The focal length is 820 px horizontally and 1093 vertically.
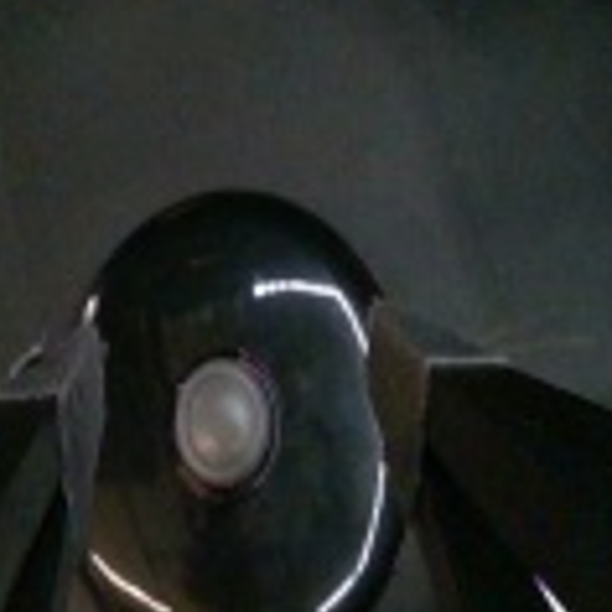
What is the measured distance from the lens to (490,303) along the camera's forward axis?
0.287 meters

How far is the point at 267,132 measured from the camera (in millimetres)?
301

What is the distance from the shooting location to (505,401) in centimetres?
10.9

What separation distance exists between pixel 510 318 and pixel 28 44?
7.85 inches

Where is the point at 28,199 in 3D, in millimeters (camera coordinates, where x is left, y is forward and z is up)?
(107, 304, 31)

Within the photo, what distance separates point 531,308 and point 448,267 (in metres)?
0.029

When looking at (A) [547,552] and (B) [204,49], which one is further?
(B) [204,49]

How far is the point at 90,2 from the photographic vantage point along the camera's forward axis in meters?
0.315

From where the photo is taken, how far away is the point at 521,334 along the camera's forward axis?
285mm

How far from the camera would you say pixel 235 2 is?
0.311 m

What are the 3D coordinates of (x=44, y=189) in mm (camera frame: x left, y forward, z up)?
(101, 304, 34)

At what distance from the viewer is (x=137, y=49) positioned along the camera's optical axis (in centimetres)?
31.1

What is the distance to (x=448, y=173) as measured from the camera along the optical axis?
0.296 m

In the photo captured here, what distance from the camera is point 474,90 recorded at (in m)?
0.301

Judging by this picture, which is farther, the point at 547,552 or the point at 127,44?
the point at 127,44

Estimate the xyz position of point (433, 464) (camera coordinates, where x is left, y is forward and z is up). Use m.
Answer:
(-0.019, 0.129, -0.018)

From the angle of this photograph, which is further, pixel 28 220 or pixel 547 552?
pixel 28 220

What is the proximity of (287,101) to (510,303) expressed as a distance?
9.5cm

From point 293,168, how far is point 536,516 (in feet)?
0.694

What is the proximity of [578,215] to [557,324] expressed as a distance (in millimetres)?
30

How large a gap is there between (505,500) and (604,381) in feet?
0.630
